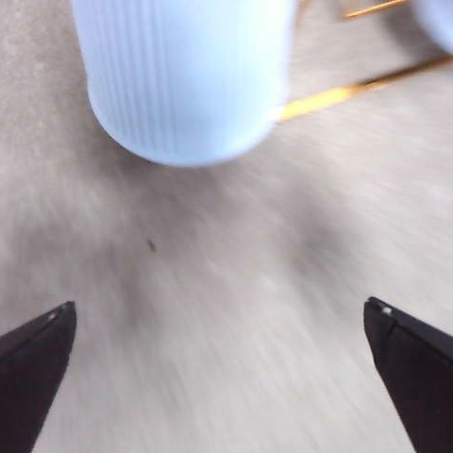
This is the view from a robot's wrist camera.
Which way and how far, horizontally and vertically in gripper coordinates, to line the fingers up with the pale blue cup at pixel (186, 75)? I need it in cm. left: 1.1 cm / up: 6.9 cm
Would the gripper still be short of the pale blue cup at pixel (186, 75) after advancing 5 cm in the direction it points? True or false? false
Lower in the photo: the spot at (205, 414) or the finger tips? the spot at (205, 414)
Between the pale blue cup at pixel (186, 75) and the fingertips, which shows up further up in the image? the pale blue cup at pixel (186, 75)
